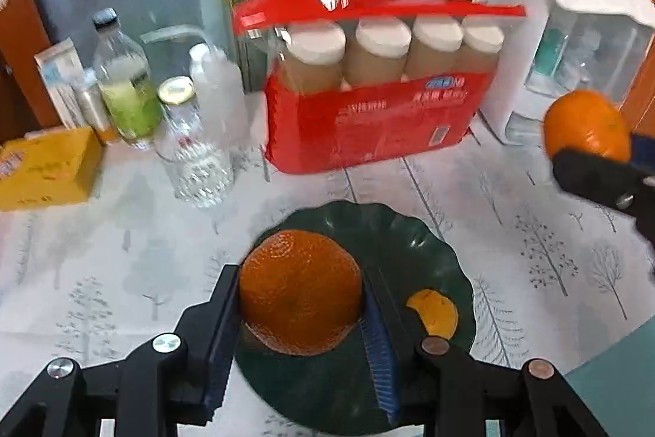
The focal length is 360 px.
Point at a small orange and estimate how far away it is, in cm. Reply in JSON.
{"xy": [298, 284], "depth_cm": 10.0}
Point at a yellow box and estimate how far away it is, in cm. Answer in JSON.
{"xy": [49, 169], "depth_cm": 40.9}
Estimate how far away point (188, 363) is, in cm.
7.4
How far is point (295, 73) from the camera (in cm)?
31.7
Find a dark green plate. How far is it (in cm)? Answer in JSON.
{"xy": [325, 393], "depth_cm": 28.6}
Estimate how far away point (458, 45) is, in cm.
33.1
